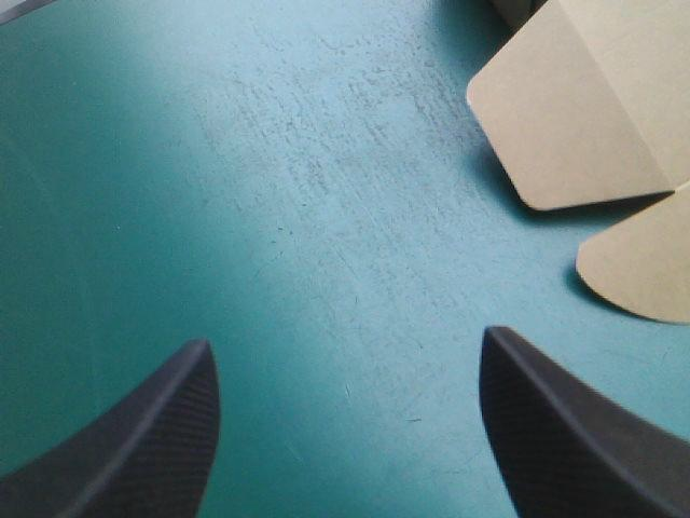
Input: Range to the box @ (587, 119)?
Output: Around 366 millimetres
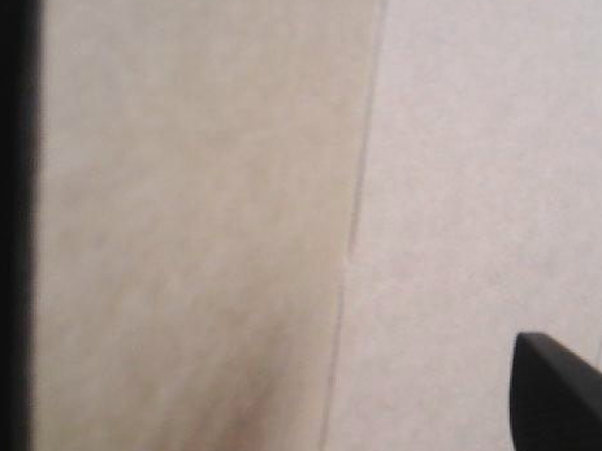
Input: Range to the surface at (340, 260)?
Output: Around 157 millimetres
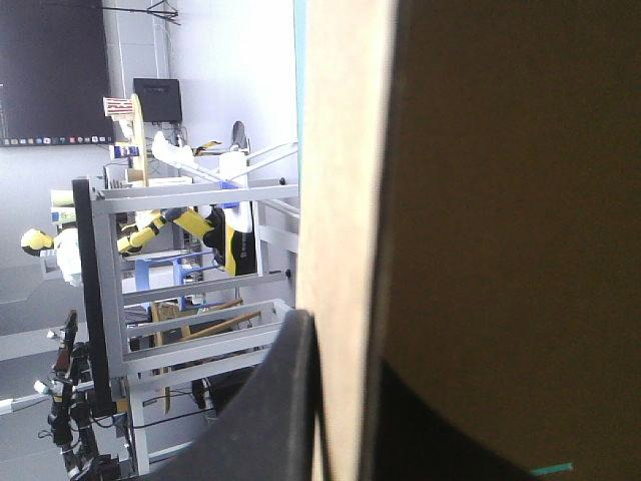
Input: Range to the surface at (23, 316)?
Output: Around 5243 millimetres
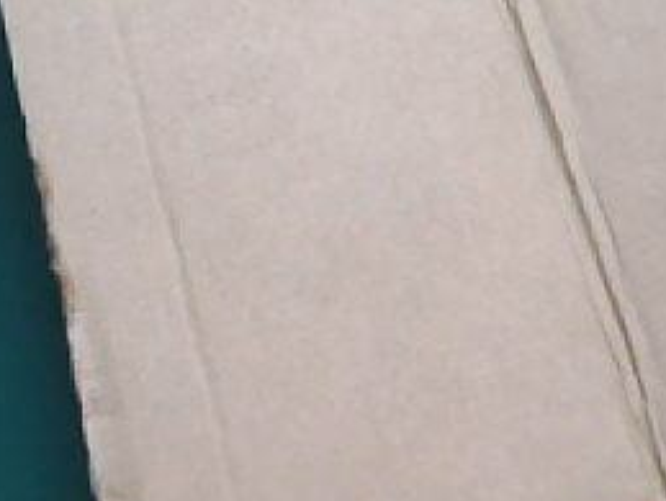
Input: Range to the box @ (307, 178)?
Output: Around 258 millimetres
